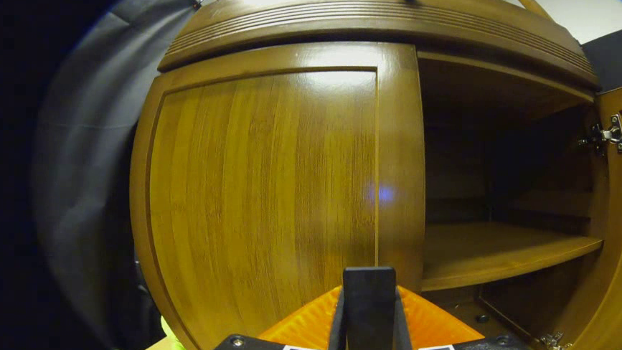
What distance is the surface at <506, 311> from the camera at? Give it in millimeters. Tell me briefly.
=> In camera coordinates, the surface at <506, 311> has a depth of 261 mm.
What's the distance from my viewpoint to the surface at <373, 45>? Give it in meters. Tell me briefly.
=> Seen from the camera, the surface at <373, 45> lies at a depth of 0.150 m.
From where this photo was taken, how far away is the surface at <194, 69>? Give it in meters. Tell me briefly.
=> The surface at <194, 69> sits 0.179 m from the camera.
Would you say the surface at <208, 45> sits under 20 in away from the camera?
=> Yes.
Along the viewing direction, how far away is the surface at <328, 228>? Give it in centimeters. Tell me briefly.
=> Looking through the camera, the surface at <328, 228> is about 14.2 cm away.
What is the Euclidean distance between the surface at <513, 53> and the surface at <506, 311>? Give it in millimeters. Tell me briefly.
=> Measured in 3D, the distance from the surface at <513, 53> to the surface at <506, 311> is 533 mm.
